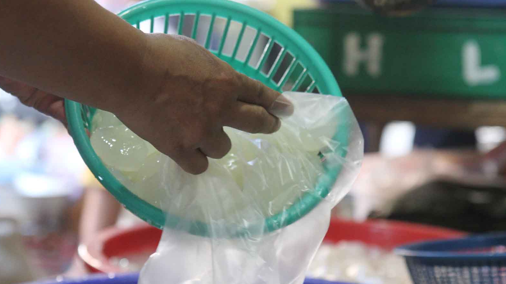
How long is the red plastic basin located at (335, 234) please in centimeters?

60.0 centimetres

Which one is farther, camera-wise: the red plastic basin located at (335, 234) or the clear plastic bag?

The red plastic basin

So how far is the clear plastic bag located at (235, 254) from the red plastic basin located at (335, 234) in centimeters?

80.0 centimetres

